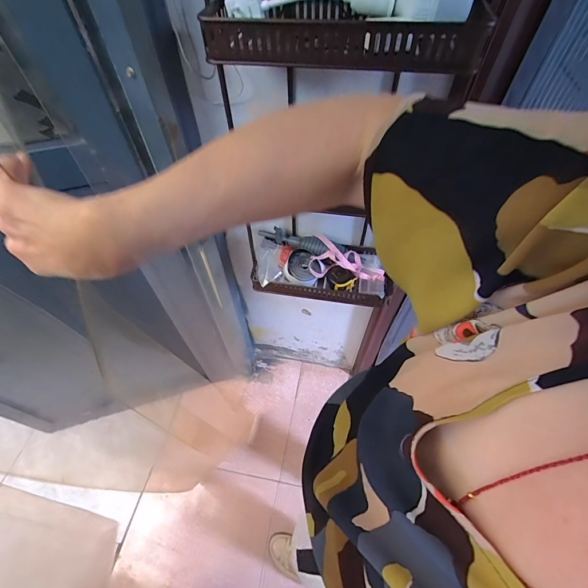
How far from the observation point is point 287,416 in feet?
4.544

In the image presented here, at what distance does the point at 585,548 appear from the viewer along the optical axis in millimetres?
123

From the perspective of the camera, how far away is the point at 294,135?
24.2cm

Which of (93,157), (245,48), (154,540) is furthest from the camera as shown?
(154,540)

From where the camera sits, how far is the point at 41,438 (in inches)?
56.50

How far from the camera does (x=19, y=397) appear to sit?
1114mm

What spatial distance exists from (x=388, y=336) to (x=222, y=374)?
2.305 ft

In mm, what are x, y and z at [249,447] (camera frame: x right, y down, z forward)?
(-183, 625, 1311)

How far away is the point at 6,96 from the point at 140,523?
128.8 cm

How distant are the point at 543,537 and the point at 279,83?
2.178 ft

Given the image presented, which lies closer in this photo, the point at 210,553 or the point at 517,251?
the point at 517,251

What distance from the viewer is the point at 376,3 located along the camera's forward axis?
414 millimetres

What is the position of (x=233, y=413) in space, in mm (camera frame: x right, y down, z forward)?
(-256, 506, 1363)

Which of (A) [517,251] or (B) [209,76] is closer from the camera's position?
(A) [517,251]

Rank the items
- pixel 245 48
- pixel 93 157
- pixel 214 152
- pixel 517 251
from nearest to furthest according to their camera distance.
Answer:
pixel 517 251 < pixel 214 152 < pixel 245 48 < pixel 93 157

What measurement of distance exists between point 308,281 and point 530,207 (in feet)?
2.017

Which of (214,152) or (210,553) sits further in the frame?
(210,553)

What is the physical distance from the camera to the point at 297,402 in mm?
1410

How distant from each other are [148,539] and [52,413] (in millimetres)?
583

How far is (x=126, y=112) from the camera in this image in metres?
0.551

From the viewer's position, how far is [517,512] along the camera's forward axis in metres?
0.148

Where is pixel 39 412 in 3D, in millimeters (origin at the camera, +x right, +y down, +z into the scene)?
(-947, 441, 1193)

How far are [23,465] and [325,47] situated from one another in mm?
1873
